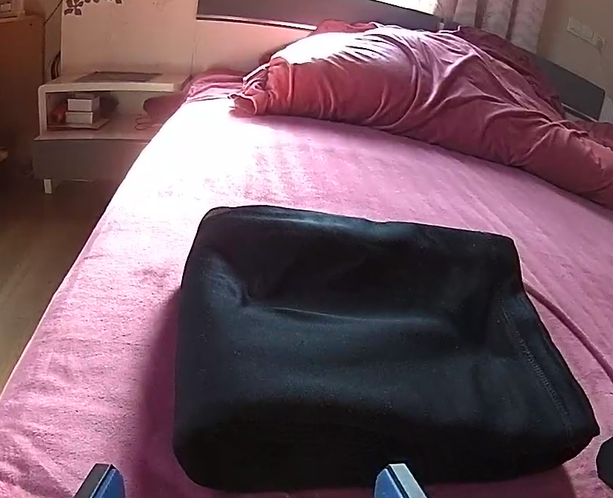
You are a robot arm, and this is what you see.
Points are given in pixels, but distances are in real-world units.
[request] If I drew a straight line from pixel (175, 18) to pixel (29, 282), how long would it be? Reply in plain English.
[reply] Roughly 1213 mm in a straight line.
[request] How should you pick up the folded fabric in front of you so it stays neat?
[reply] Grip all the layers together and lift gently.
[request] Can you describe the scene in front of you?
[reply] I'm looking across a bed in a sunlit bedroom, with a folded piece of dark fabric close to me. Rumpled reddish bedding is heaped near the headboard. A low bedside stand with an open shelf is next to the bed on the left.
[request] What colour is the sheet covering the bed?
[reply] The sheet is pink.
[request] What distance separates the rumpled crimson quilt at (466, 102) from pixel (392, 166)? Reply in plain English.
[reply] ~481 mm
